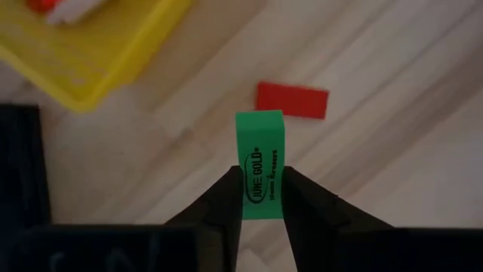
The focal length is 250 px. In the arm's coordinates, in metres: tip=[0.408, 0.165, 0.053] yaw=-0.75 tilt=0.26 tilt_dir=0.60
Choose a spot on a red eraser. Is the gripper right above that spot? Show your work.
Red eraser: pixel (291, 100)
Spot straight below the gripper: (265, 180)
Gap right in the image ≈ 0.025 m
Gap up in the image ≈ 0.039 m
Image right, in the arm's axes = (cos(yaw), sin(yaw)) = (cos(-0.75), sin(-0.75)) = (0.732, -0.682)
Image up, in the arm's axes = (-sin(yaw), cos(yaw)) = (0.682, 0.732)
Move = gap right × image right + gap up × image up = 0.025 × (0.732, -0.682) + 0.039 × (0.682, 0.732) = (0.045, 0.011) m
Target = tip + move = (0.408, 0.165) + (0.045, 0.011) = (0.453, 0.176) m
Distance to move = √(0.045² + 0.011²) = 0.046 m
Lined up (within 0.02 m)? 0.046 ≥ 0.02, so no
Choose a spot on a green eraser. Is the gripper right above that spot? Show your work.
Green eraser: pixel (259, 170)
Spot straight below the gripper: (265, 180)
Gap right in the image ≈ -0.004 m
Gap up in the image ≈ 0.007 m
Image right, in the arm's axes = (cos(yaw), sin(yaw)) = (cos(-0.75), sin(-0.75)) = (0.732, -0.682)
Image up, in the arm's axes = (-sin(yaw), cos(yaw)) = (0.682, 0.732)
Move = gap right × image right + gap up × image up = -0.004 × (0.732, -0.682) + 0.007 × (0.682, 0.732) = (0.002, 0.008) m
Target = tip + move = (0.408, 0.165) + (0.002, 0.008) = (0.410, 0.173) m
Distance to move = √(0.002² + 0.008²) = 0.008 m
Lined up (within 0.02 m)? 0.008 < 0.02, so yes
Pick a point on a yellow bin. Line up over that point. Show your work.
Yellow bin: pixel (98, 52)
Spot straight below the gripper: (265, 180)
Gap right in the image ≈ -0.096 m
Gap up in the image ≈ 0.068 m
Image right, in the arm's axes = (cos(yaw), sin(yaw)) = (cos(-0.75), sin(-0.75)) = (0.732, -0.682)
Image up, in the arm's axes = (-sin(yaw), cos(yaw)) = (0.682, 0.732)
Move = gap right × image right + gap up × image up = -0.096 × (0.732, -0.682) + 0.068 × (0.682, 0.732) = (-0.024, 0.115) m
Target = tip + move = (0.408, 0.165) + (-0.024, 0.115) = (0.384, 0.280) m
Distance to move = √((-0.024)² + 0.115²) = 0.117 m
Lined up before moving (within 0.02 m)? 0.117 ≥ 0.02, so no
